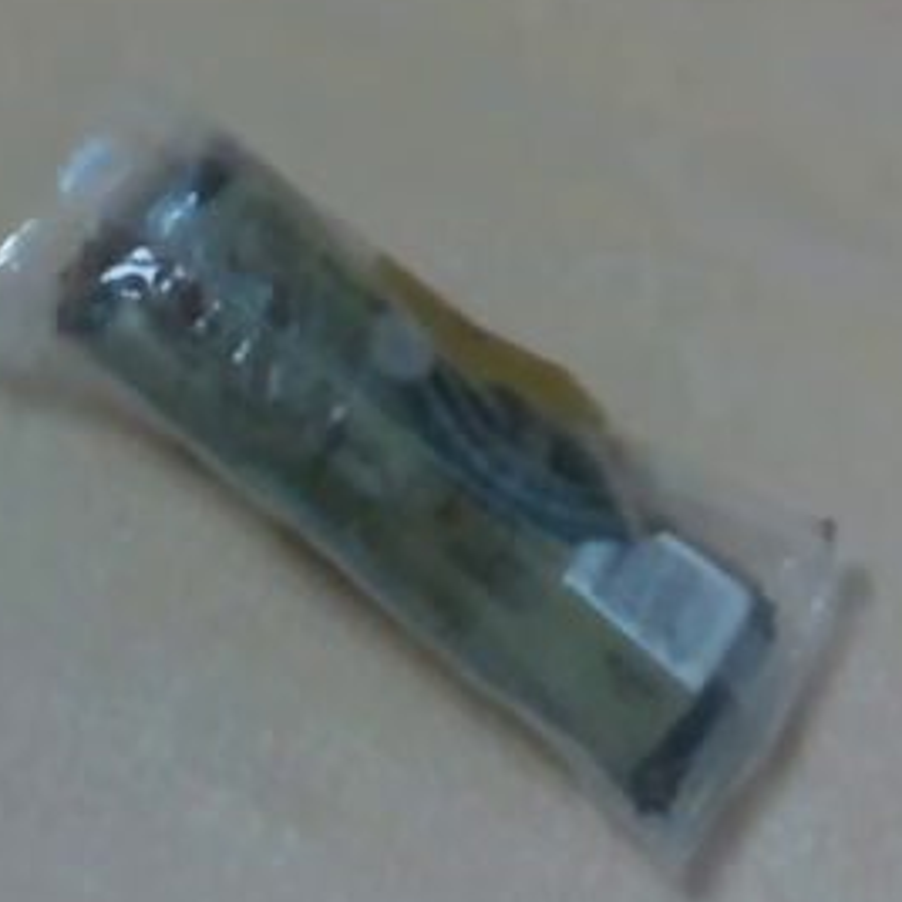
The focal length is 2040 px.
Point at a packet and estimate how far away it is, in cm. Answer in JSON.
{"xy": [408, 469], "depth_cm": 27.8}
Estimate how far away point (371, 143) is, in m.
0.323
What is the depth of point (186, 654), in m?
0.307
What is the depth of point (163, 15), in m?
0.323
